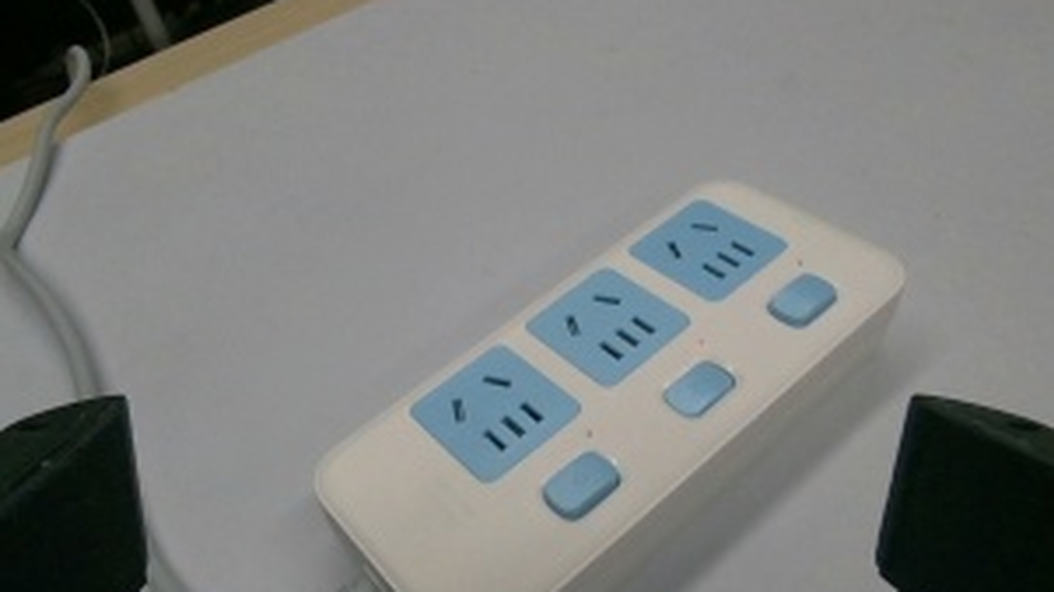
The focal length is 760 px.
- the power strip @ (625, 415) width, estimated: 0.073 metres
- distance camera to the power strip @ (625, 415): 0.194 metres
